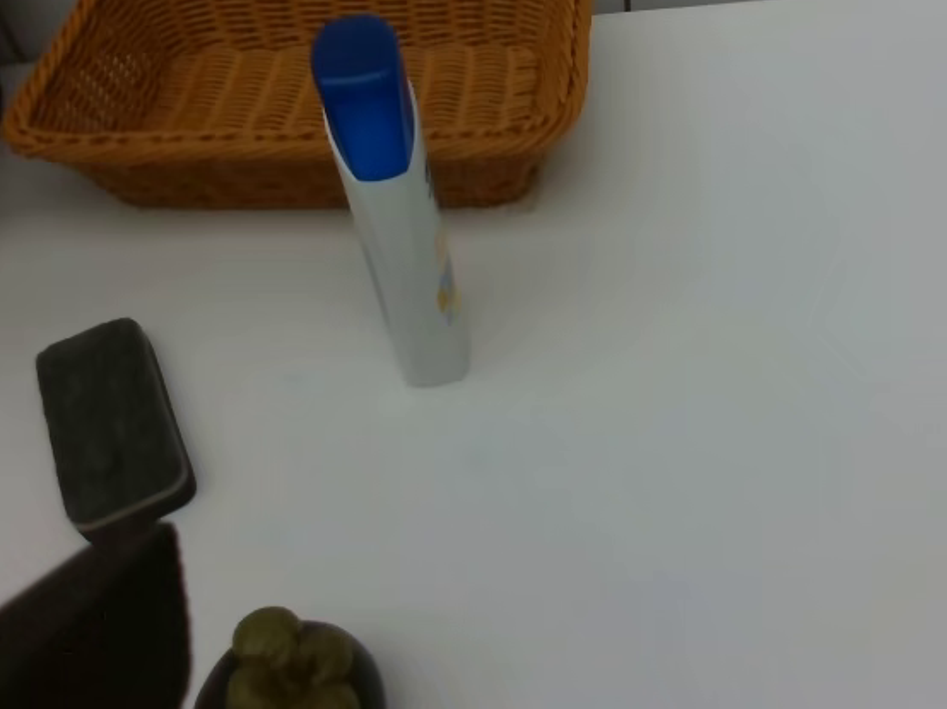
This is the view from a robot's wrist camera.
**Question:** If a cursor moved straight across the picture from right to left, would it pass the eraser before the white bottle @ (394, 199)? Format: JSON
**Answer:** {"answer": "no"}

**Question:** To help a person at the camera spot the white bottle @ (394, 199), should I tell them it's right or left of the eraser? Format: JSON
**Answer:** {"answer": "right"}

